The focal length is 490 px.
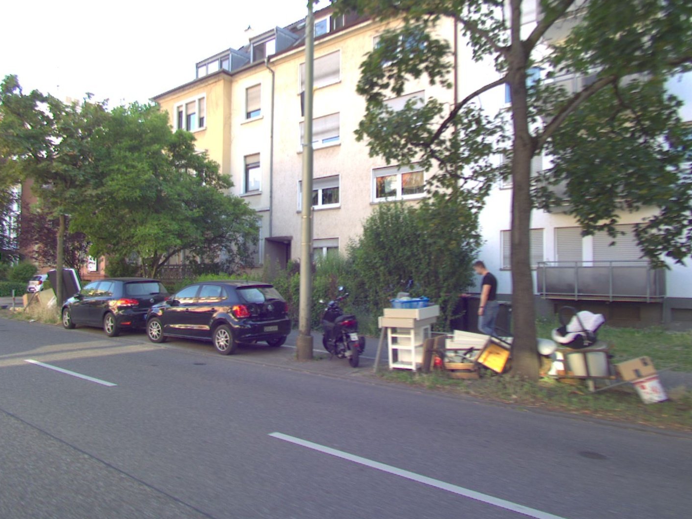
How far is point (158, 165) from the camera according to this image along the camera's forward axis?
55.2 feet

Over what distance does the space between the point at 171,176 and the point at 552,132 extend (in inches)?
642

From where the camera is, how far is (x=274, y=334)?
9.66 m

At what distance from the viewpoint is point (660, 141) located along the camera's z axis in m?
9.19

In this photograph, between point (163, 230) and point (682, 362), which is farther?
point (163, 230)

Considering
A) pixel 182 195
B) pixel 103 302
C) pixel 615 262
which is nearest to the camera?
pixel 103 302

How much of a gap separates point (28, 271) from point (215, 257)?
20.0 metres

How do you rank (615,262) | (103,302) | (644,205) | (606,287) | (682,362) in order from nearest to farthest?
1. (644,205)
2. (682,362)
3. (103,302)
4. (606,287)
5. (615,262)

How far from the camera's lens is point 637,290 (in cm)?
1413

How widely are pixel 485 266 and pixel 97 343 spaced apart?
29.0ft

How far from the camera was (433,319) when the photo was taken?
325 inches

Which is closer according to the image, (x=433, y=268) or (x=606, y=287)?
(x=433, y=268)

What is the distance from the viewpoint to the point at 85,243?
2251 centimetres

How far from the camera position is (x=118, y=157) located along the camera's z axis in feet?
50.4

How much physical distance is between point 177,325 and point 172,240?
6.37 m

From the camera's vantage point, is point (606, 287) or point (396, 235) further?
point (606, 287)

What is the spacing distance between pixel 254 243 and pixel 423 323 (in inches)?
559

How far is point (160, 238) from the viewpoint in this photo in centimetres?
1597

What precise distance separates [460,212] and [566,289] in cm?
720

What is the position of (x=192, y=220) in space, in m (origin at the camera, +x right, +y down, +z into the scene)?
(-5.81, -1.46, 17.98)

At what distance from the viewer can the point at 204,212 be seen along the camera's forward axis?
18122mm

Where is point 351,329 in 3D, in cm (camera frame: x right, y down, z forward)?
(8, 116, 846)

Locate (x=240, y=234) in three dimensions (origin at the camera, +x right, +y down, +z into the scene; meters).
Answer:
(-4.53, -1.05, 20.45)
